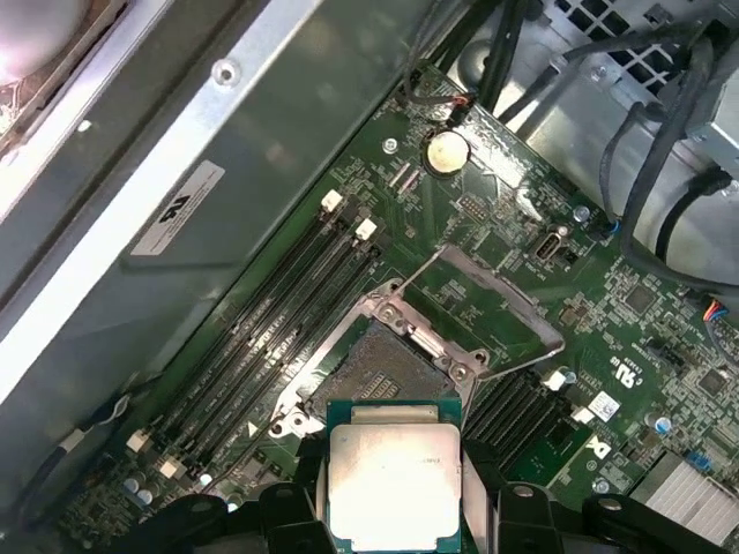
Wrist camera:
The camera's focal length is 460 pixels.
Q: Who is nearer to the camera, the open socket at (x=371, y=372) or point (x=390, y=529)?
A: point (x=390, y=529)
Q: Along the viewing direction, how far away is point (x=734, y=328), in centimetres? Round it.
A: roughly 23 centimetres
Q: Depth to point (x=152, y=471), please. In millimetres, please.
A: roughly 238 millimetres
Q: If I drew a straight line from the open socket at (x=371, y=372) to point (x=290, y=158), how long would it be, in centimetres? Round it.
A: roughly 11 centimetres
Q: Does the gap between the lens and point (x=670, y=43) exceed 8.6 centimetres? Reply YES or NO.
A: YES
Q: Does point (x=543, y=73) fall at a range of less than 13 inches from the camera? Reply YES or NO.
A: YES
